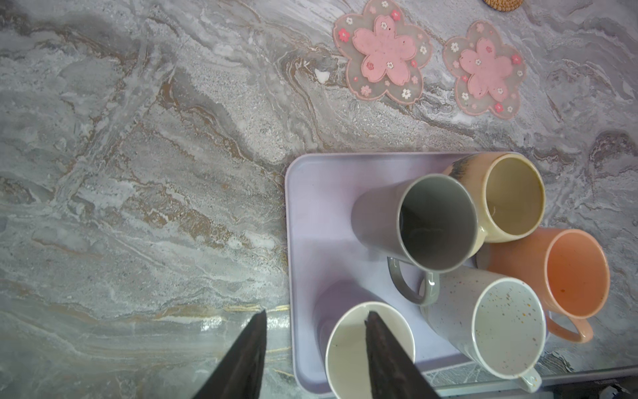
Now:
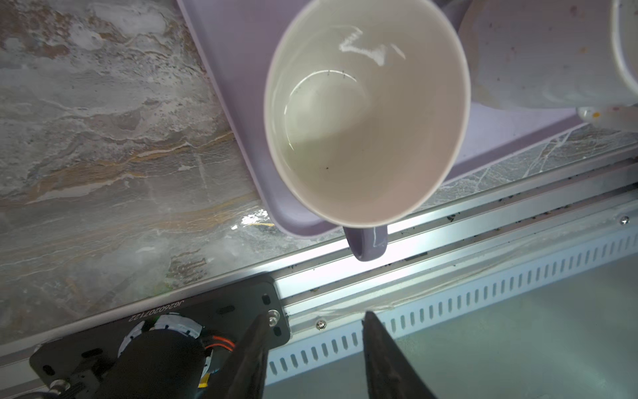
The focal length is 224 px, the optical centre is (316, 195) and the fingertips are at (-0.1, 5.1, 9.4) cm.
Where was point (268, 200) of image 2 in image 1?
[295, 357]
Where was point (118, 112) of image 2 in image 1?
[230, 281]
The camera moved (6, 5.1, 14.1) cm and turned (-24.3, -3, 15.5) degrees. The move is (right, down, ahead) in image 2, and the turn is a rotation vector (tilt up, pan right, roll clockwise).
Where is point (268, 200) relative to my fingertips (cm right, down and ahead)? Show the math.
Same point in image 1: (295, 357)
Lens distortion: small
Corrected for the turn = (295, 357) rotated by (24.3, 3, -15.5) degrees = (334, 240)
Shift in x = 334 - 268 = 66 px
Pixels from centre = 334 - 316 = 18 px
Depth = (focal length * move right - pixels from centre * move ahead) / shift = (224 * 6 - 18 * 14.1) / 66 = (1344 - 253.8) / 66 = 1090.2 / 66 = 16.5 cm
Right of the camera = (x - centre x) * depth / focal length = (268 - 316) * 16.5 / 224 = -3.5 cm
Down from the camera = (y - centre y) * depth / focal length = (200 - 195) * 16.5 / 224 = 0.4 cm
From the fingertips = (right, down, depth) - fingertips = (-3.5, 0.4, 16.5) - (-0.1, 5.1, 9.4) = (-3.4, -4.7, 7.1) cm
Is that point where the fingertips would close? no
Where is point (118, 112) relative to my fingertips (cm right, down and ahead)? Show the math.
Same point in image 1: (230, 281)
Lens distortion: small
Corrected for the turn = (230, 281) rotated by (24.3, 3, -15.5) degrees = (261, 199)
Shift in x = 261 - 118 = 143 px
Pixels from centre = 261 - 316 = -55 px
Depth = (focal length * move right - pixels from centre * move ahead) / shift = (224 * 6 - (-55) * 14.1) / 143 = (1344 - (-775.5)) / 143 = 2119.5 / 143 = 14.8 cm
Right of the camera ~ -13.2 cm
Down from the camera ~ -5.1 cm
From the fingertips = (right, down, depth) - fingertips = (-13.2, -5.1, 14.8) - (-0.1, 5.1, 9.4) = (-13.1, -10.2, 5.4) cm
Is that point where the fingertips would close? no
